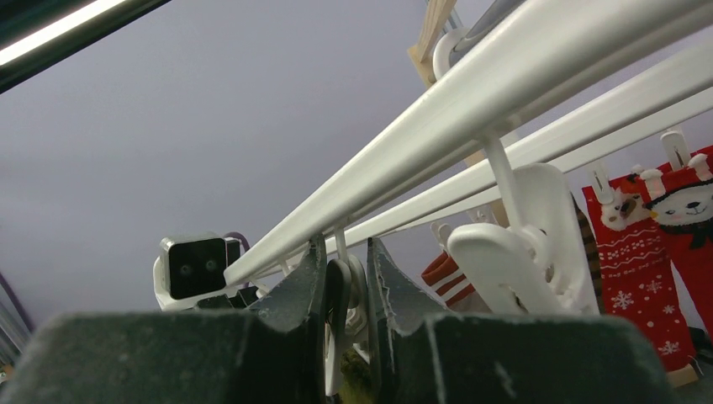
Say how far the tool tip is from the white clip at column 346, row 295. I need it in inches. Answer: 1.3 inches
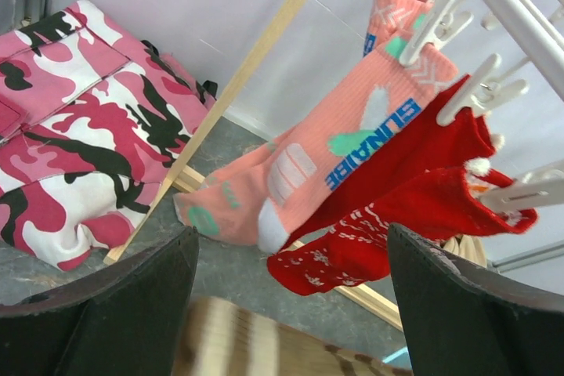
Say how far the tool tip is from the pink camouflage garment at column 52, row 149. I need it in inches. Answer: 13.1 inches
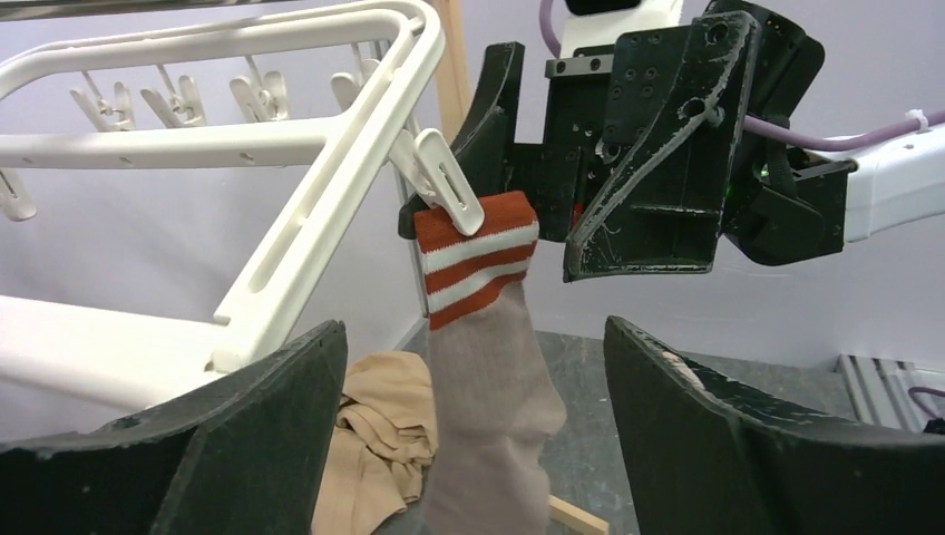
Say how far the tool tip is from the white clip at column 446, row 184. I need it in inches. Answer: 3.0 inches
